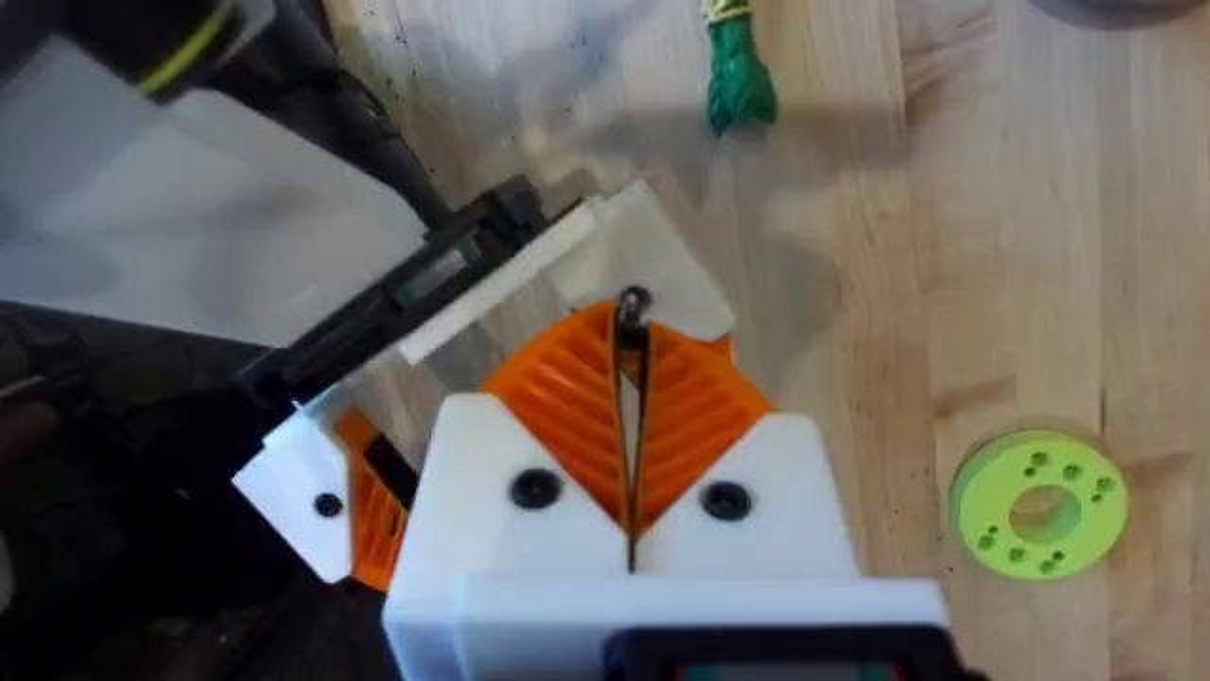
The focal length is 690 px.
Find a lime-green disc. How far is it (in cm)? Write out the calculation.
Pixel: (1040, 502)
Endpoints: (980, 446), (1095, 561)
Apparent size = sqrt((1095 - 980)**2 + (561 - 446)**2) = 163 px
Real size ~ 9.2 cm
Distance from the camera = focal length * real size / apparent size = 690 * 9.2 / 163 = 38.9 cm
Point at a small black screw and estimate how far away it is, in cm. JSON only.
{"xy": [535, 488], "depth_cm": 13.8}
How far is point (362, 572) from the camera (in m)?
0.25
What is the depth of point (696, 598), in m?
0.11
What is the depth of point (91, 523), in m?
1.45
